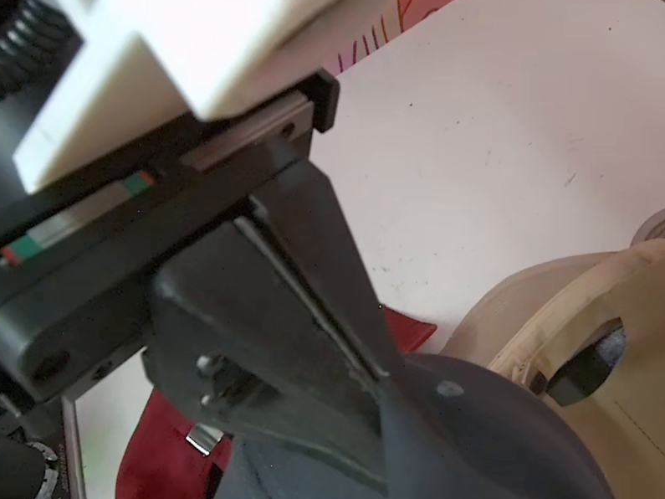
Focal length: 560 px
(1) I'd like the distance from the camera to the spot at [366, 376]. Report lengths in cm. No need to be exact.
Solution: 13 cm or so.
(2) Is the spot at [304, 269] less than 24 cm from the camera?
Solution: yes
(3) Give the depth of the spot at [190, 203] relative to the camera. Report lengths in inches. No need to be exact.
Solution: Approximately 5 in.
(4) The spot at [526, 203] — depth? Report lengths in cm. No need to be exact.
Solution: 49 cm or so.
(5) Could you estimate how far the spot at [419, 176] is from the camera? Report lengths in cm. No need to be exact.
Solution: About 56 cm.
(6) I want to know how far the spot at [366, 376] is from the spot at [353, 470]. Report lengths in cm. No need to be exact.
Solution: That's roughly 3 cm.
